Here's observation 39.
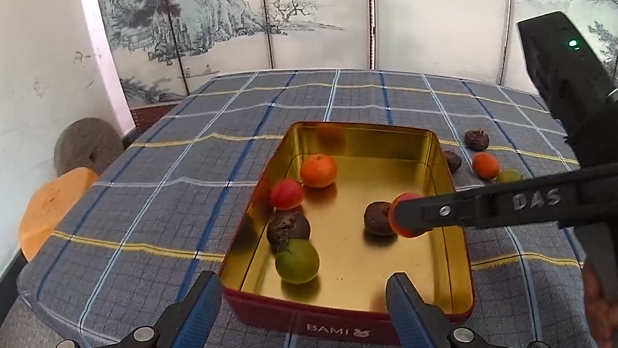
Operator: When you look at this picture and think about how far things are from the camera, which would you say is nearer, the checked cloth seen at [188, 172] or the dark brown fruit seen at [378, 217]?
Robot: The dark brown fruit.
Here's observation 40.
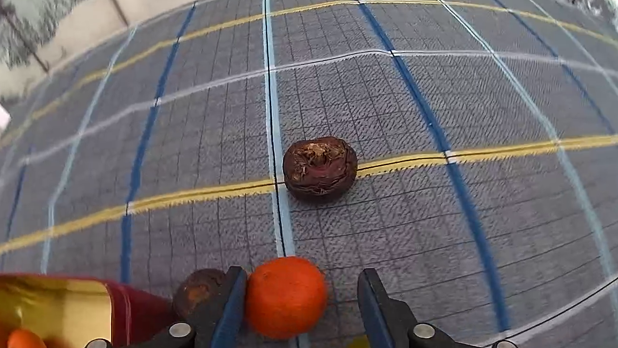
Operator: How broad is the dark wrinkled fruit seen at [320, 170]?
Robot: ~3.8 cm.
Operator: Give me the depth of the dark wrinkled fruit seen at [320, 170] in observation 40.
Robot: ~14.4 cm.
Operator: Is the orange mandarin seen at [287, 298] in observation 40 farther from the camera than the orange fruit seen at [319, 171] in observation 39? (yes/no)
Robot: No.
